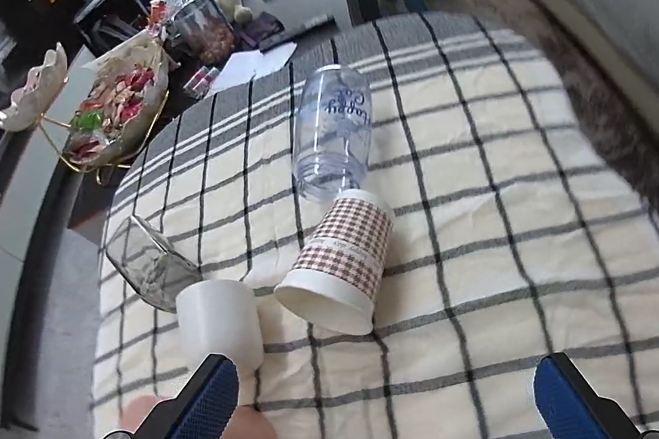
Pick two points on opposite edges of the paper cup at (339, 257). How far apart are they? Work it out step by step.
True size ~ 5.8 cm
Edges: (310, 238), (379, 284)
Size in the image = sqrt((379 - 310)**2 + (284 - 238)**2) = 83 px
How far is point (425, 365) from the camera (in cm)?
27.8
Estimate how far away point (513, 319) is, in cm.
27.4
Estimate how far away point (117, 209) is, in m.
0.474
